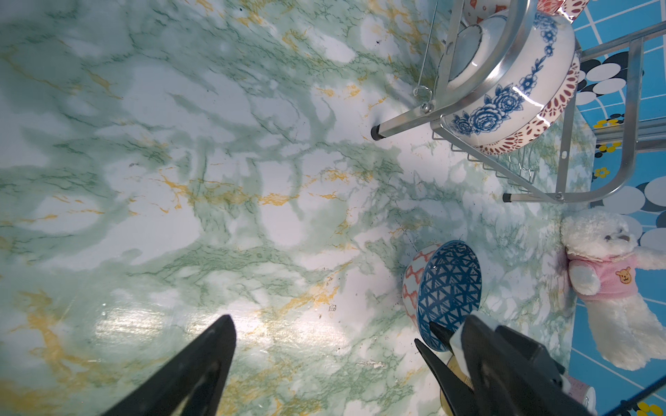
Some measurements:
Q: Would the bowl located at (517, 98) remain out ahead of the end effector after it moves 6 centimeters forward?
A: Yes
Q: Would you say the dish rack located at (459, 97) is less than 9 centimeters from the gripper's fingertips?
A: No
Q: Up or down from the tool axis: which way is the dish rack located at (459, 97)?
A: The gripper should go up.
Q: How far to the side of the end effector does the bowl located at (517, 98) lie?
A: Something like 13.8 centimeters right.
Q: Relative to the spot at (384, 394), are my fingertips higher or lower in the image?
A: In the image, the fingertips appear higher than the spot at (384, 394).
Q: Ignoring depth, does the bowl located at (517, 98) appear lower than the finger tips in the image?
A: No.
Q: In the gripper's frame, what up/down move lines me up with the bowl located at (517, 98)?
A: The gripper should go 6.8 centimeters up.
